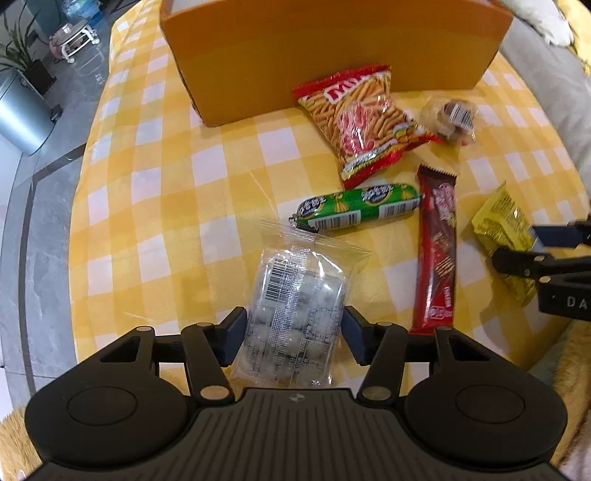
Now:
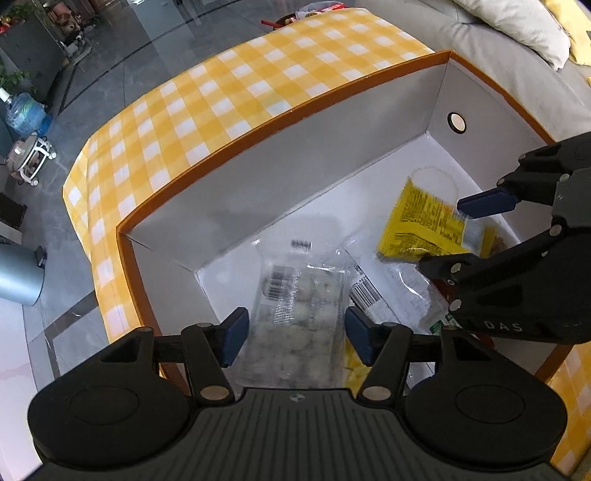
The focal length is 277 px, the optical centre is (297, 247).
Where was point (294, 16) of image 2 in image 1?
out of view
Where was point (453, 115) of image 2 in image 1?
out of view
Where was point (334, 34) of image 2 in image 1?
out of view
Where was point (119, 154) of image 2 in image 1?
out of view
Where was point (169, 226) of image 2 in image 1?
out of view
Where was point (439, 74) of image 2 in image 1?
out of view
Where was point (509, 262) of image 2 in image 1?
on the gripper
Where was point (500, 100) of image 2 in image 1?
out of view
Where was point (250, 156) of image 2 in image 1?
out of view
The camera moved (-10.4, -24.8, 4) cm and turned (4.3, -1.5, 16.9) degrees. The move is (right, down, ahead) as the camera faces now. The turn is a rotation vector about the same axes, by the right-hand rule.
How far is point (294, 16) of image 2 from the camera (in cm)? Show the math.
In image 1: out of view, so can't triangulate
Depth ≈ 68.1 cm
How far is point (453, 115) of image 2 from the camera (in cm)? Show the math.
In image 1: out of view, so can't triangulate
Depth ≈ 21.2 cm
